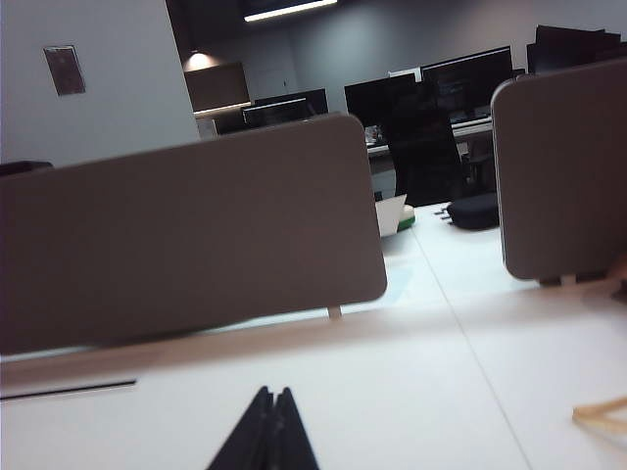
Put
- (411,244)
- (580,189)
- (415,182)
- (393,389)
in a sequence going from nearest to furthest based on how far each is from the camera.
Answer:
(393,389) < (580,189) < (411,244) < (415,182)

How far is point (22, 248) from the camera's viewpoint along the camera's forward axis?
2.619 feet

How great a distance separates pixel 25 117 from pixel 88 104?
11.42 inches

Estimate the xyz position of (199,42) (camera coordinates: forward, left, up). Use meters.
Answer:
(5.966, 1.595, 2.548)

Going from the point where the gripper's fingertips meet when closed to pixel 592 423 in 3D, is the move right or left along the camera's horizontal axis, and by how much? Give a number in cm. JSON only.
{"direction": "right", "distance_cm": 29.4}

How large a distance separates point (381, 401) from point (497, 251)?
22.12 inches

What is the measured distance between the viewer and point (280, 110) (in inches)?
170.28

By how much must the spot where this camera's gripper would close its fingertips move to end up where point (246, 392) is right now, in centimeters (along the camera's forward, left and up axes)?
(54.1, 9.5, -18.9)

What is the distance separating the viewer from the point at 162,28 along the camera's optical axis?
245.5 centimetres

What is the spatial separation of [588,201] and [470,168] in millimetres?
2461

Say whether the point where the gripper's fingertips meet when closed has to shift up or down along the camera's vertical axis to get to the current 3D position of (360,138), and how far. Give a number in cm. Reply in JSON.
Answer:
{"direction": "up", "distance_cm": 18.9}

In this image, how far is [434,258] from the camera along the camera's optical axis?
1016 millimetres

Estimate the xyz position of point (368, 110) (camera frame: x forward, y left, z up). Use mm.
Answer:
(4112, -459, 1140)

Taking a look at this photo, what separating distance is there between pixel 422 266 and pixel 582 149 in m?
0.399

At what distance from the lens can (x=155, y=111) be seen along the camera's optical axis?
97.74 inches

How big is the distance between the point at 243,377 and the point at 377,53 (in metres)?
5.858

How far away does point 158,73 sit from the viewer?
2.465 meters

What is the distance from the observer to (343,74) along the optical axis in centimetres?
598.2

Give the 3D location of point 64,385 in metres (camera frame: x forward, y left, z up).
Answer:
(0.754, 0.429, -0.256)

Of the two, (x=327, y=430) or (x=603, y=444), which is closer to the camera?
(x=603, y=444)

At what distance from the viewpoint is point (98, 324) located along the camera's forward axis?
0.836 meters

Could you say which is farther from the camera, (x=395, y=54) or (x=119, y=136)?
(x=395, y=54)

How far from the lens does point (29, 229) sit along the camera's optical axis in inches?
30.99

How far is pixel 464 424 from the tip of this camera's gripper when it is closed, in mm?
472

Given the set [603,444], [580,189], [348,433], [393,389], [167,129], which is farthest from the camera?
[167,129]

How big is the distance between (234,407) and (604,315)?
551mm

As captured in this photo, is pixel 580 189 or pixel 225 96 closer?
pixel 580 189
